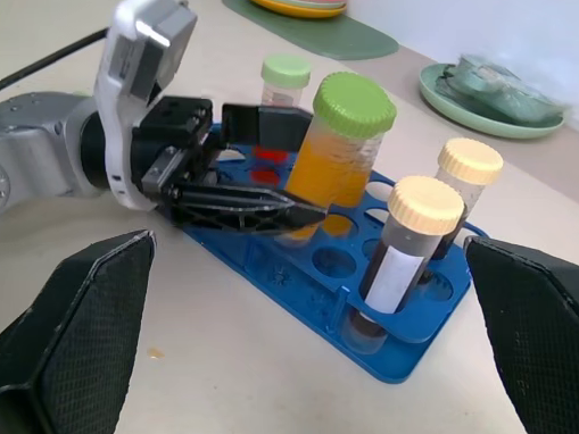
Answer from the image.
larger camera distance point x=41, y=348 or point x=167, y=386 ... point x=167, y=386
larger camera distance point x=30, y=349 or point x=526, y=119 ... point x=526, y=119
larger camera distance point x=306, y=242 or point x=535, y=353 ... point x=306, y=242
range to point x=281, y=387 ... 253 millimetres
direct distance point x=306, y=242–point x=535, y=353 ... 206 millimetres
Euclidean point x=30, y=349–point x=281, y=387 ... 215 millimetres
